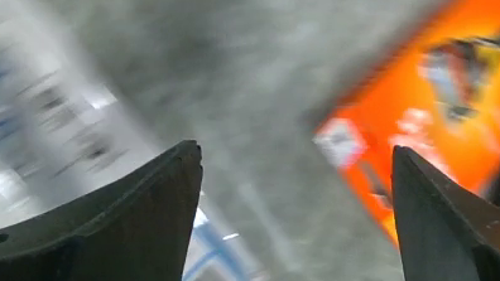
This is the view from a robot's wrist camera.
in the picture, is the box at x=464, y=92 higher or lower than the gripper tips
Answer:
Higher.
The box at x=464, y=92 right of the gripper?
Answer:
Yes.
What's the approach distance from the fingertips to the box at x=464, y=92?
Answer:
11.5 cm.
